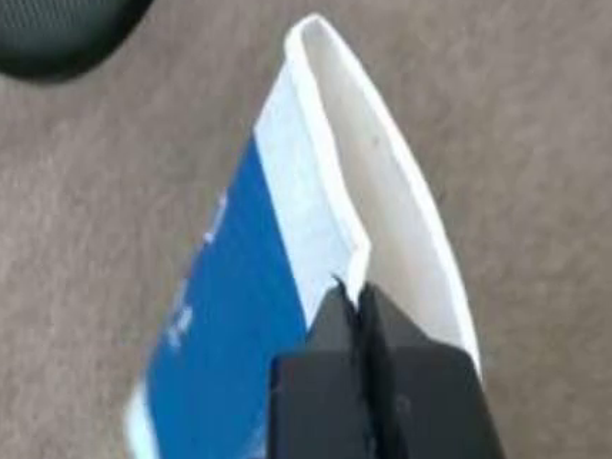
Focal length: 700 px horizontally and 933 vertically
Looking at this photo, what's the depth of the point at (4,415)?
Approx. 44.7 centimetres
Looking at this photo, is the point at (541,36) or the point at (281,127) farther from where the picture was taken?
The point at (541,36)
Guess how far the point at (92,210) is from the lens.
Approx. 46.9 centimetres
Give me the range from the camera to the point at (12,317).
Approx. 46.6 centimetres
